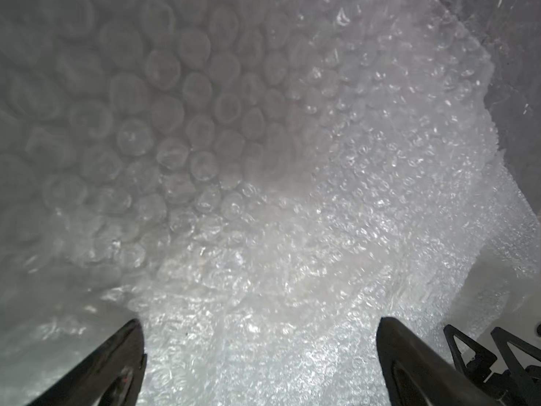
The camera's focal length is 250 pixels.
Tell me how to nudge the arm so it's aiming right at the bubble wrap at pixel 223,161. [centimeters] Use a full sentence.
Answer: The in-plane displacement between the gripper axis and the bubble wrap amounts to 1.5 cm to the left and 5.7 cm up.
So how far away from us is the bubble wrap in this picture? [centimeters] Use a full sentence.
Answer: The range from the camera to the bubble wrap is 9.6 cm.
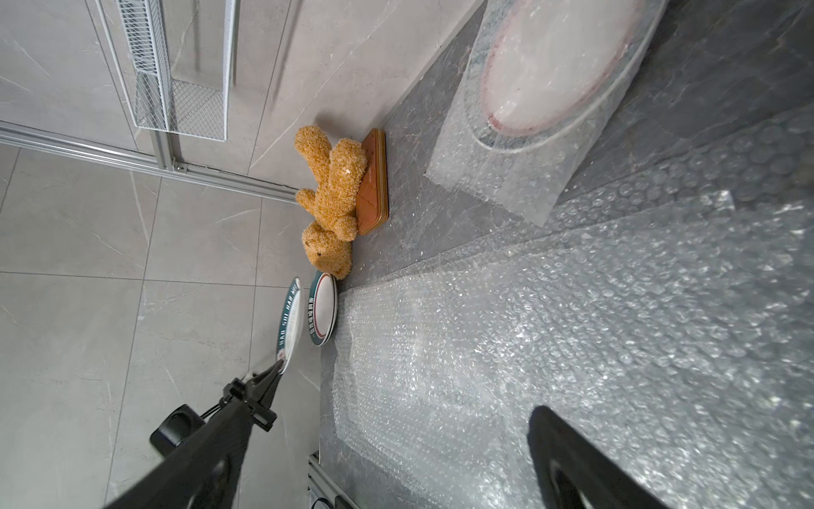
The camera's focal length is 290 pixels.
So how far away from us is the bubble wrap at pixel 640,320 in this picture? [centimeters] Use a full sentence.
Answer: The range from the camera to the bubble wrap at pixel 640,320 is 21.5 cm.
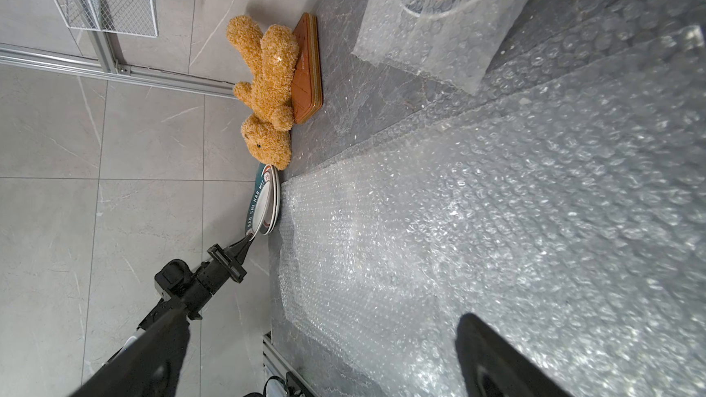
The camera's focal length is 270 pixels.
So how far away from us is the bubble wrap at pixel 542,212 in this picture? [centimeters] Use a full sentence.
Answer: The range from the camera to the bubble wrap at pixel 542,212 is 20.6 cm.
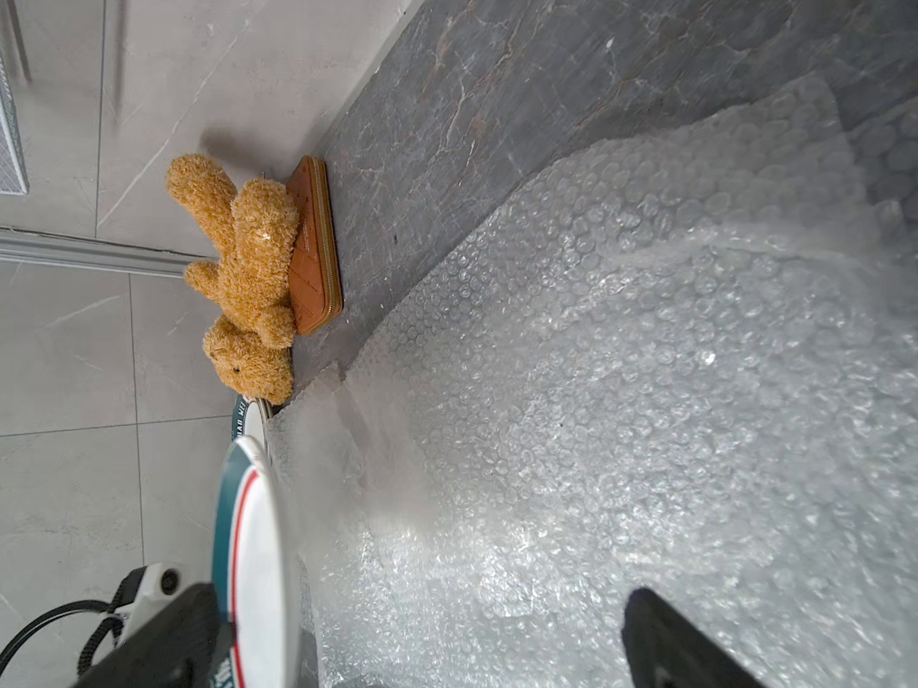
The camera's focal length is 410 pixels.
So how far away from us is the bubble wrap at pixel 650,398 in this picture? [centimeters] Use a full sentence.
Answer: The range from the camera to the bubble wrap at pixel 650,398 is 22.8 cm.
